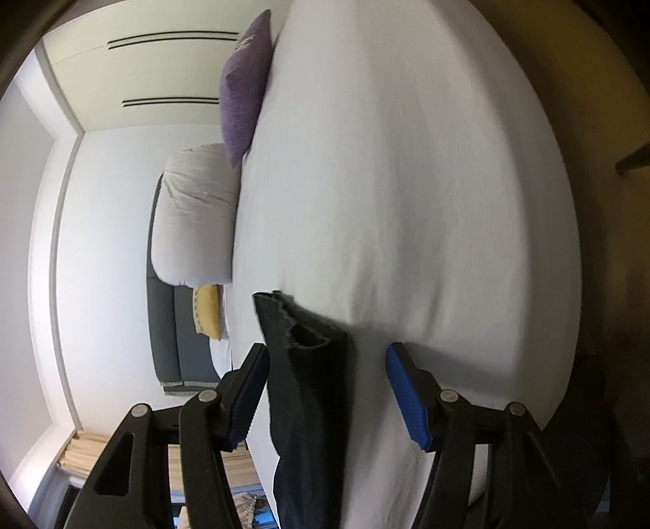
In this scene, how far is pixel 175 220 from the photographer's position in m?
0.873

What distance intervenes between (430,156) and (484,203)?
38 millimetres

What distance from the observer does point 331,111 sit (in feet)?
0.617

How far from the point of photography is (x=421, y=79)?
0.094 metres

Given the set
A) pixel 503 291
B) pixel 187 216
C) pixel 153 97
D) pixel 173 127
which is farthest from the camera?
pixel 173 127

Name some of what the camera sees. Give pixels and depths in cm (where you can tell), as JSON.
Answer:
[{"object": "yellow pillow", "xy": [209, 311], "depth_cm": 145.3}, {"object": "jeans", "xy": [300, 349]}]

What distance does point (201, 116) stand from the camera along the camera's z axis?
6.210 feet

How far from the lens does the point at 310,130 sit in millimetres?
236

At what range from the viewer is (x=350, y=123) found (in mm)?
161

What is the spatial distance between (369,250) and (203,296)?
155.0cm

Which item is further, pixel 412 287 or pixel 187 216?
pixel 187 216

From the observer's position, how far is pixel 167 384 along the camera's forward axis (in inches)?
66.47

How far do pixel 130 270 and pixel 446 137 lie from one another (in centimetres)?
230.7

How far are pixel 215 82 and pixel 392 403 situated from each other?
253.7 cm

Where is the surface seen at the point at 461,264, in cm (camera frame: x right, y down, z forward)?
(5.5, -0.7, 9.1)

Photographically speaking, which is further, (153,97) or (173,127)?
(173,127)

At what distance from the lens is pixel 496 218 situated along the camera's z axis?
2.93 inches

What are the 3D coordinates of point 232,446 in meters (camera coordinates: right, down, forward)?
(-0.029, 0.051, 0.061)
